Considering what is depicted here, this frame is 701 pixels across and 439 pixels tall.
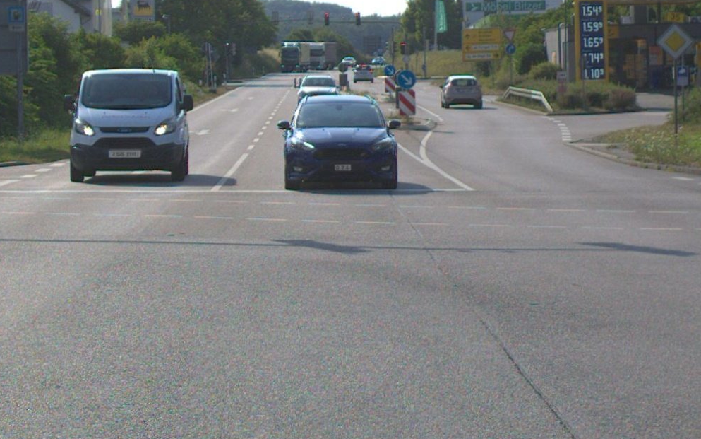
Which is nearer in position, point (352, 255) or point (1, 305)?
point (1, 305)

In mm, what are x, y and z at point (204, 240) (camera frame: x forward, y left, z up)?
(25853, 1560, -221)

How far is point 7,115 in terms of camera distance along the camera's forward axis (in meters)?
69.0

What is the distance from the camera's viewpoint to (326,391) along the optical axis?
12.9 m

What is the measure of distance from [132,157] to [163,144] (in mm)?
571

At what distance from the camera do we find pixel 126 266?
21.8 m

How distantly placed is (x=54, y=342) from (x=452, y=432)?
4.63 meters

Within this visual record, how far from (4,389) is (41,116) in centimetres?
5828

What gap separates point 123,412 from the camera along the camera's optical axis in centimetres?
1191

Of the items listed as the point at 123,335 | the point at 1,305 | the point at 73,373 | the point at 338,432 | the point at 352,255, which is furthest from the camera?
the point at 352,255

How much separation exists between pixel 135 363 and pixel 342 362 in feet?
3.97

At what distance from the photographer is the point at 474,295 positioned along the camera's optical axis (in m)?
19.0

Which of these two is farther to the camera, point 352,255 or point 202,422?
point 352,255

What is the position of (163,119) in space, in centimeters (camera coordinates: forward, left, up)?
(4126, 319, 170)

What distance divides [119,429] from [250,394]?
1415 millimetres

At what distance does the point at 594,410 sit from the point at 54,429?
8.87ft

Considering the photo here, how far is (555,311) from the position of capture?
17673 millimetres

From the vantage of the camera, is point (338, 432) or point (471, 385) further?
point (471, 385)

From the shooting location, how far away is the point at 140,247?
24629 mm

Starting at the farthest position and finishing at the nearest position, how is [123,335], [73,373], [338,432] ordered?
[123,335]
[73,373]
[338,432]

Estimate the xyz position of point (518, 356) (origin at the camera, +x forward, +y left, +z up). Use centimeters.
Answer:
(1467, -101, -82)

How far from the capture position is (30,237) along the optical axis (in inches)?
1016

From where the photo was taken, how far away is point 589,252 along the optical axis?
23942 millimetres
